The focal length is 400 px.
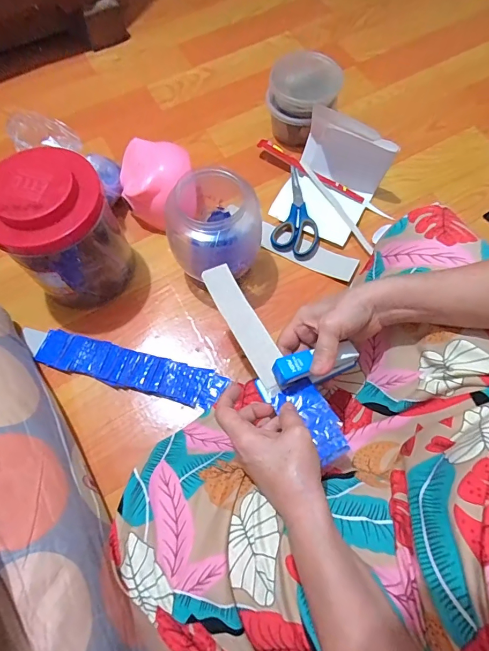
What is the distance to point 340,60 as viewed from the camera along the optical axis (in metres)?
0.806

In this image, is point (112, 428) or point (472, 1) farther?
point (472, 1)

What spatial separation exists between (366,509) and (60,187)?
1.533ft

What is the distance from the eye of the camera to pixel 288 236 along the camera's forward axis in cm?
63.1

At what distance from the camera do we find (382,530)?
34.4cm

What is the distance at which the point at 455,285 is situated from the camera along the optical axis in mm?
375

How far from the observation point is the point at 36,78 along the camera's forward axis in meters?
0.770

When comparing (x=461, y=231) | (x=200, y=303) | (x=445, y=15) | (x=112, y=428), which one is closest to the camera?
(x=461, y=231)

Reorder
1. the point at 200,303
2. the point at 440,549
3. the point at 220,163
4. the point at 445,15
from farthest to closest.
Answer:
the point at 445,15, the point at 220,163, the point at 200,303, the point at 440,549

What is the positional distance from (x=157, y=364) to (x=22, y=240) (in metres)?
0.221

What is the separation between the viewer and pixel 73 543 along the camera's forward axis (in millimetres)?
396

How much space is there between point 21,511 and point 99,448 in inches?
5.14

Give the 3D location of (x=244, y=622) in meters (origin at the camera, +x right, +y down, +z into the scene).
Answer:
(0.000, 0.243, 0.323)

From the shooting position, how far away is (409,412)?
0.432 meters

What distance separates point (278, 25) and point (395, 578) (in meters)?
1.040

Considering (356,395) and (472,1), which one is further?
(472,1)

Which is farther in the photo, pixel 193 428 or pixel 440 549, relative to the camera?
pixel 193 428

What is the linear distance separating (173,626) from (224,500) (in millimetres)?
105

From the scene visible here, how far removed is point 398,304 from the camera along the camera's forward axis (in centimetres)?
40.1

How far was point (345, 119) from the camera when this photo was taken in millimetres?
570

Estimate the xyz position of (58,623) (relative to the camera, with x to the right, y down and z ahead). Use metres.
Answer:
(-0.162, 0.260, 0.345)

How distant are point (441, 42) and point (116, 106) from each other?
66.1 centimetres

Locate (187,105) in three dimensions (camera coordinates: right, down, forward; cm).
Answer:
(-10.9, -42.2, 75.8)
